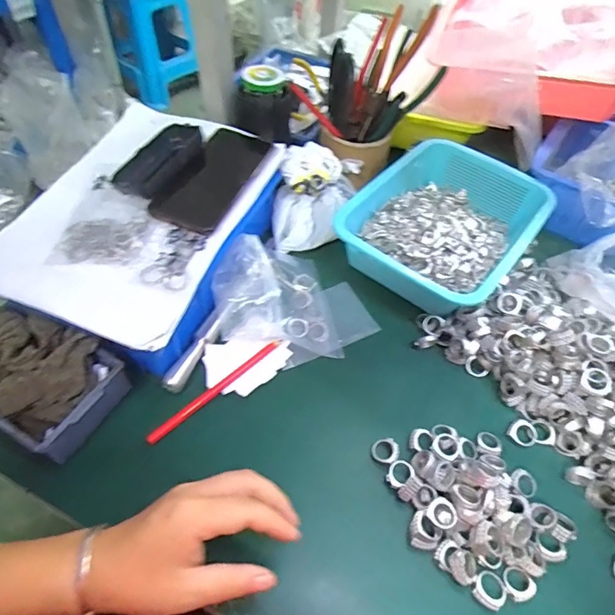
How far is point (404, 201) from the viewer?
54.7 centimetres

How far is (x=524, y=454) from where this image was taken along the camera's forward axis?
1.368ft

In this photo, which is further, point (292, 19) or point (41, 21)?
point (292, 19)

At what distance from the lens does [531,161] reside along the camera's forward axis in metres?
0.59

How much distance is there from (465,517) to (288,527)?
0.16 metres

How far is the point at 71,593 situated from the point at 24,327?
24.0 cm

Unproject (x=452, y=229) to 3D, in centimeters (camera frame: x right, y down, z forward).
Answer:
(16.4, -8.8, 48.9)

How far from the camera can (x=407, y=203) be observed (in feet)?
1.79

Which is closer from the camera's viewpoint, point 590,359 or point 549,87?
point 590,359

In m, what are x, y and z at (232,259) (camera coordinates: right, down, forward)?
(-0.083, -0.053, 0.478)

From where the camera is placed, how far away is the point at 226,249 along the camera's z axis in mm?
454

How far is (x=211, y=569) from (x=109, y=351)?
21.7 centimetres

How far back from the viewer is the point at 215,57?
485 mm

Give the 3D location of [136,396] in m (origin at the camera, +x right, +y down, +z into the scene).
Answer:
(-0.169, 0.088, 0.429)

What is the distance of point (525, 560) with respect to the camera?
353 millimetres

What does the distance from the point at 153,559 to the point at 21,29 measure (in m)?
1.88

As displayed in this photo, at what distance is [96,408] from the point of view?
38.0 cm

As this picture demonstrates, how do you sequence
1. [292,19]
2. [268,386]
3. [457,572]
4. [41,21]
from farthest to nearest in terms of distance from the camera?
[292,19] > [41,21] > [268,386] > [457,572]

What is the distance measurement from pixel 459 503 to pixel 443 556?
0.04 metres

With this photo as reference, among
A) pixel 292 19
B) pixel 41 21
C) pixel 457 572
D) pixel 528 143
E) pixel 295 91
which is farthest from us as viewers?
pixel 292 19

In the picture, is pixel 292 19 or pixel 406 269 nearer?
pixel 406 269

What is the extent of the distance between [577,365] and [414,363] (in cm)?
15.6

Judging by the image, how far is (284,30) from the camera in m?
2.06
